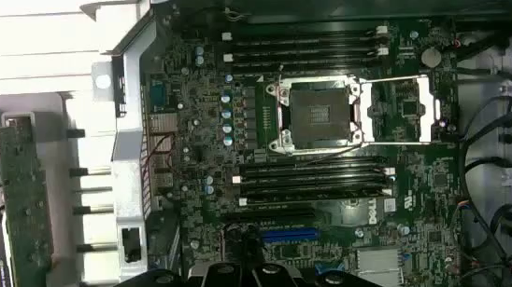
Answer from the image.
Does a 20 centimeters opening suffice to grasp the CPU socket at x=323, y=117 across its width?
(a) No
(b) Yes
(b) Yes
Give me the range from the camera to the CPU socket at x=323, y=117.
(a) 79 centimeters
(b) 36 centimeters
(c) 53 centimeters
(b) 36 centimeters
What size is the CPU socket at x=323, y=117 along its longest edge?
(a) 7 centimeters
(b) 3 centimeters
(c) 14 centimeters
(c) 14 centimeters
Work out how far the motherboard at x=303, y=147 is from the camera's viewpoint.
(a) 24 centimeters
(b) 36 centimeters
(b) 36 centimeters
